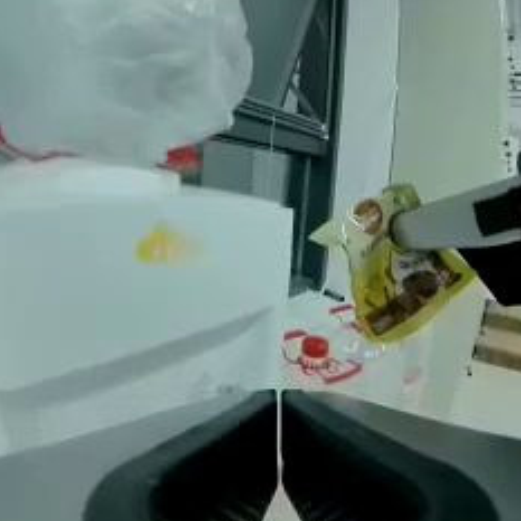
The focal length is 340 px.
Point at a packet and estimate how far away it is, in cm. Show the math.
Pixel: (401, 289)
Endpoints: (356, 206), (428, 319)
Size in the image = √((428 − 356)² + (319 − 206)²) = 134 px
True size ≈ 8.1 cm
Depth = focal length × true size ÷ size in the image = 340 × 8.1 ÷ 134 = 20.6 cm
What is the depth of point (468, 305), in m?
1.239
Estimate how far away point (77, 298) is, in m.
0.190
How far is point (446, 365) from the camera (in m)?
1.291
